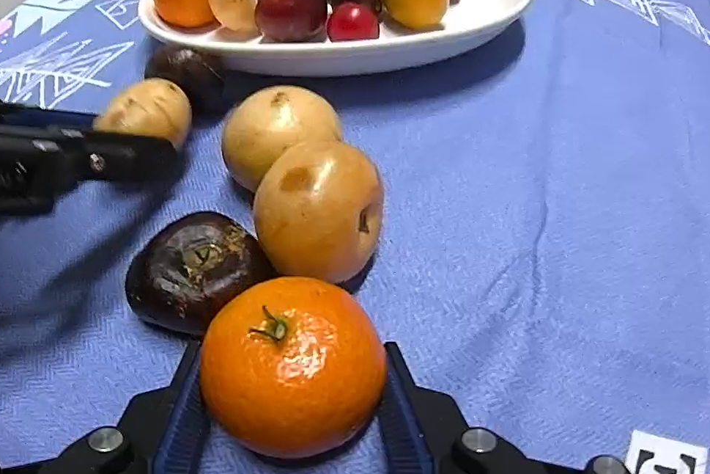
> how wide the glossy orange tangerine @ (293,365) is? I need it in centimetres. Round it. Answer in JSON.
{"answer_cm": 4}
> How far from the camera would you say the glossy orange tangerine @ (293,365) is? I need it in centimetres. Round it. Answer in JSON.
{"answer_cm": 9}
